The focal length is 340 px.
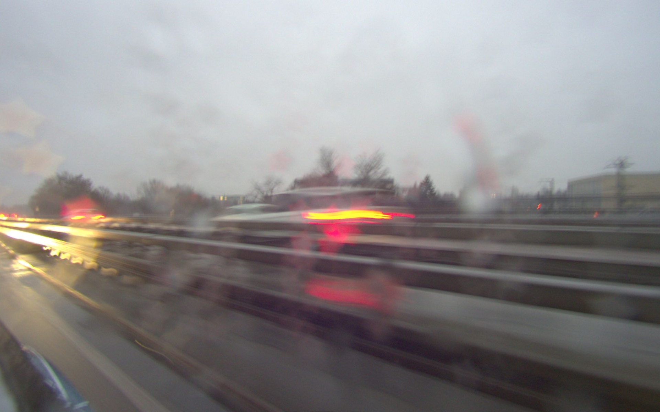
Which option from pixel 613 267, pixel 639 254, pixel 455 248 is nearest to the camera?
pixel 639 254

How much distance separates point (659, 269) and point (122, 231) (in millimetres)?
11719

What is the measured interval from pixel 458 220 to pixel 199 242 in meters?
6.15

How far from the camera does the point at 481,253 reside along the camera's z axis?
12.5ft

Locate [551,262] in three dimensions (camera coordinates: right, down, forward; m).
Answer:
(2.21, 0.55, 3.35)

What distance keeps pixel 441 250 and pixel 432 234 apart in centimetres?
48

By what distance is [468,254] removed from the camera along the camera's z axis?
3.95 m

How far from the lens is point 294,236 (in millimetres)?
8251

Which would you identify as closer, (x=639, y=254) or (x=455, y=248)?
(x=639, y=254)

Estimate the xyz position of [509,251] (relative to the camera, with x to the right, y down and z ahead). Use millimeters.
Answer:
(1966, 486, 3650)

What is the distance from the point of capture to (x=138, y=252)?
29.8 ft

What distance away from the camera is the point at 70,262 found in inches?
344

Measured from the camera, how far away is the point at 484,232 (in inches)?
134

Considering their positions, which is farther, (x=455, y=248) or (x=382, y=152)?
(x=382, y=152)

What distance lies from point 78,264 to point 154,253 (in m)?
1.89

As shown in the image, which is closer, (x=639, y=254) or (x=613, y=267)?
(x=639, y=254)

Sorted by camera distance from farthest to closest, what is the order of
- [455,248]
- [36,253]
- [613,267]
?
[36,253] → [455,248] → [613,267]

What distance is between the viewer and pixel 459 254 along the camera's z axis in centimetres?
399

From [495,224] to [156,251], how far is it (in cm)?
819

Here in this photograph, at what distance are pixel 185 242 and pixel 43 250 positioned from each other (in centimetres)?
773

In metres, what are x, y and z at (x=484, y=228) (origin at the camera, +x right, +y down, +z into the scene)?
(1.58, 0.23, 3.40)

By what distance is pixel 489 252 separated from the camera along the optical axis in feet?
12.4

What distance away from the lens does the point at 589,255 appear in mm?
3170
